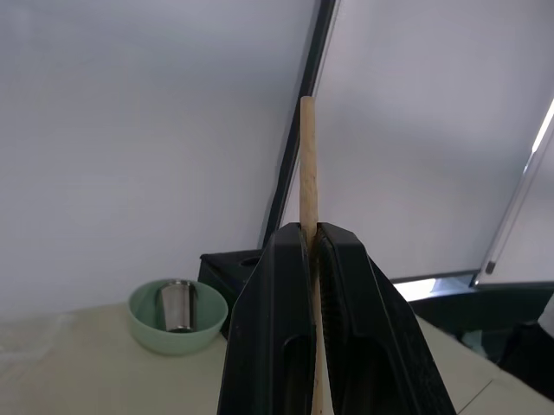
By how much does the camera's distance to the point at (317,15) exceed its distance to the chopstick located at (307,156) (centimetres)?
70.5

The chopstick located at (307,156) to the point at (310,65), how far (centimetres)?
81.9

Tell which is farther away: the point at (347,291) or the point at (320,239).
point at (320,239)

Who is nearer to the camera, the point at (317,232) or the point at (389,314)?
point at (389,314)

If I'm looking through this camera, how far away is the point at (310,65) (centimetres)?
84.7

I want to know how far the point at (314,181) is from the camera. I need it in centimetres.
10.2

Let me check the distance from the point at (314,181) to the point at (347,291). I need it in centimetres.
4.3

